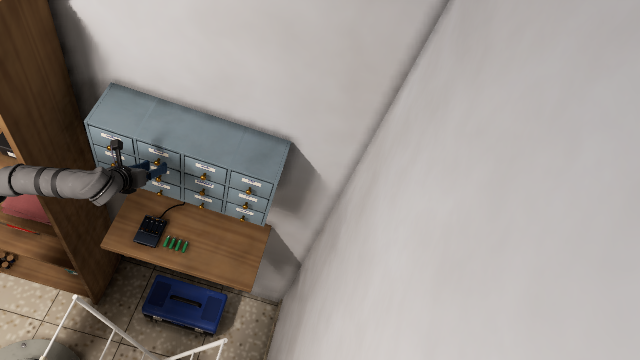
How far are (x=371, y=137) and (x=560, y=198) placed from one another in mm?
1023

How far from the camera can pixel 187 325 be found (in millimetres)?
2406

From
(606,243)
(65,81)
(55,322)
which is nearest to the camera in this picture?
(606,243)

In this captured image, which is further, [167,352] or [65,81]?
[167,352]

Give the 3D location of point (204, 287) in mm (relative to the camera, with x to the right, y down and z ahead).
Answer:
(-667, 621, 2669)

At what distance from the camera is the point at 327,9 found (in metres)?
1.07

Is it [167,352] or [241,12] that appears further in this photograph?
[167,352]

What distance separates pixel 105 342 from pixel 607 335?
257.9 cm

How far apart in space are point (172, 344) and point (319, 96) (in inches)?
70.56

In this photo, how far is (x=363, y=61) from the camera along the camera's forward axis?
46.21 inches

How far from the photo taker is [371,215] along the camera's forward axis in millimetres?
1074

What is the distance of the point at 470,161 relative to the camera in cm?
59.9

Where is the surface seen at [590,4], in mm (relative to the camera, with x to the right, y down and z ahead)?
(255, -165, 436)

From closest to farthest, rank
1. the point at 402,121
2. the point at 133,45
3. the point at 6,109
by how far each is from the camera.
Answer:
1. the point at 402,121
2. the point at 6,109
3. the point at 133,45

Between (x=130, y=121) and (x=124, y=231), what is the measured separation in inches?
23.77

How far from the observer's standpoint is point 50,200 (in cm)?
158.1

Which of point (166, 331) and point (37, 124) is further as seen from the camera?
point (166, 331)

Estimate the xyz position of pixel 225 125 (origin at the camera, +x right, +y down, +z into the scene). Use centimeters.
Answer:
(-29.8, -17.2, 145.6)

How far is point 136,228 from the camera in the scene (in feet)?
5.99

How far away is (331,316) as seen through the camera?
115.6cm

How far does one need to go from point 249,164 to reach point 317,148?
232 mm

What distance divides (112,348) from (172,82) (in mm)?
1660

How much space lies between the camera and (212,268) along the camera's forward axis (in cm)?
181.5
